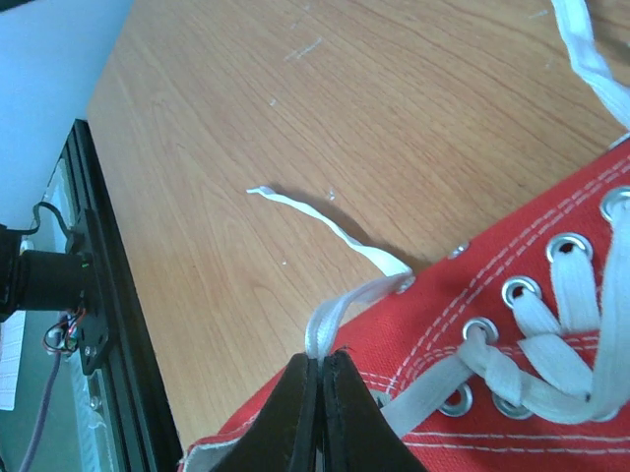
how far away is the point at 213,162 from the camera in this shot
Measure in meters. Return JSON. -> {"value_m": 0.299}
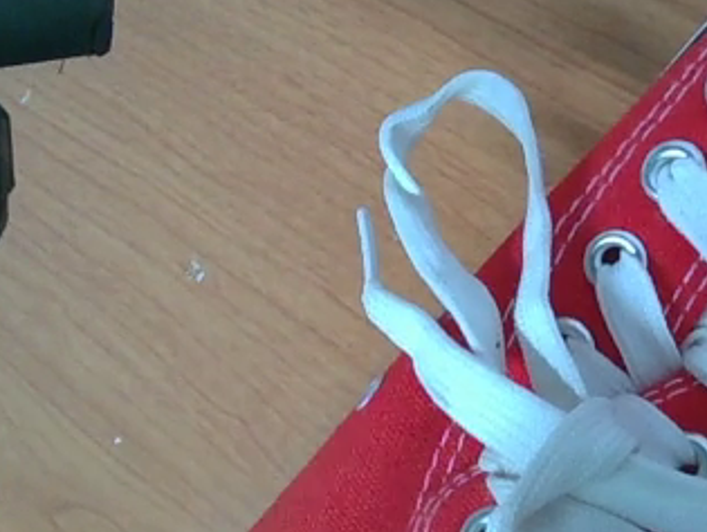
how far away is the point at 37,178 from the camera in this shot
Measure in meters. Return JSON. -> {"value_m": 0.275}
